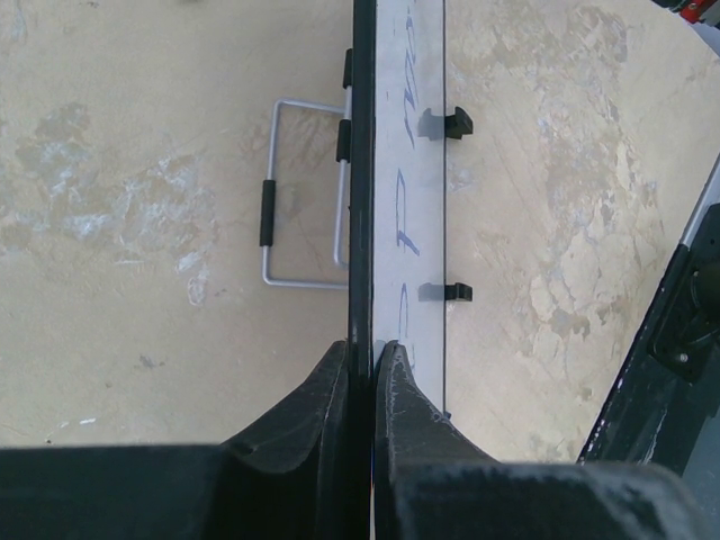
please estimate depth for pixel <6, 242>
Answer in meters. Answer: 0.344 meters.
please estimate depth for pixel <513, 172>
Answer in meters. Answer: 0.457 meters.
please estimate depth for pixel <59, 104>
Answer in meters. Answer: 0.361 meters.
please estimate depth for pixel <87, 483>
Answer in meters. Answer: 0.034 meters.
please estimate depth for pixel <574, 286>
Answer in meters. Answer: 0.463 meters.
please estimate depth for pixel <668, 51>
Answer in meters. Answer: 0.530 meters.
Could you tell me how far apart pixel <668, 51> and pixel <513, 172> really are? Answer in meters. Answer: 0.271 meters.
